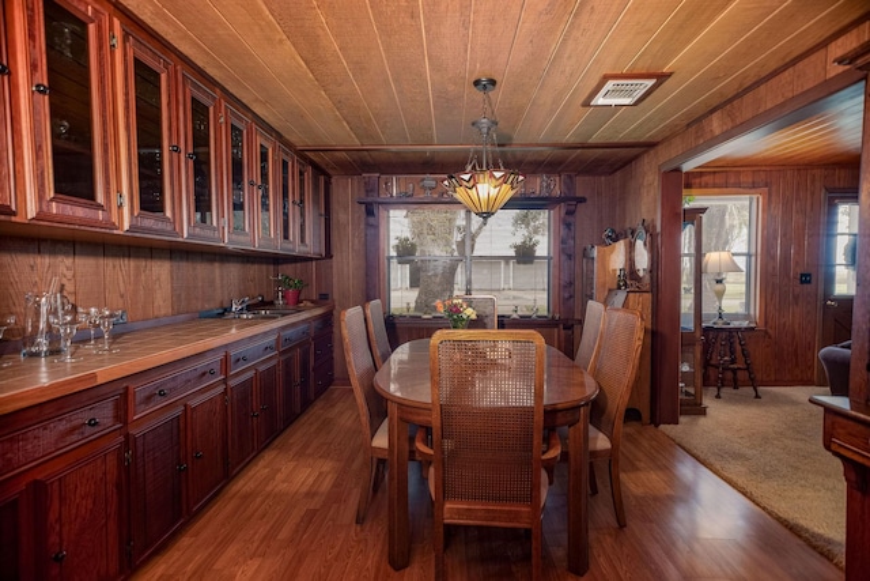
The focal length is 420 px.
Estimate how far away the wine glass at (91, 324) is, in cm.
199.8
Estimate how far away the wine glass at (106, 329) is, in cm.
198.3
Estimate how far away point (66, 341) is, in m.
1.779
